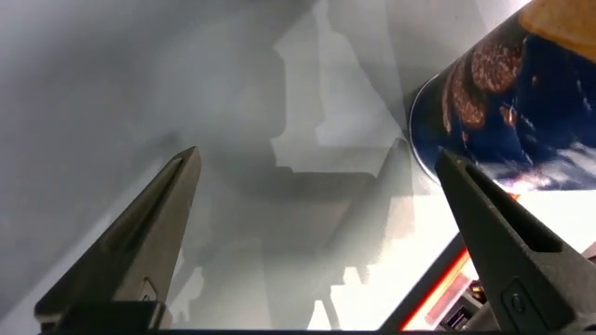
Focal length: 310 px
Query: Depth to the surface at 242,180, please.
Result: 15.9 cm
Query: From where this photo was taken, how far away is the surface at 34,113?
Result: 16.1 cm
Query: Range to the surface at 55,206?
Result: 15.6 cm
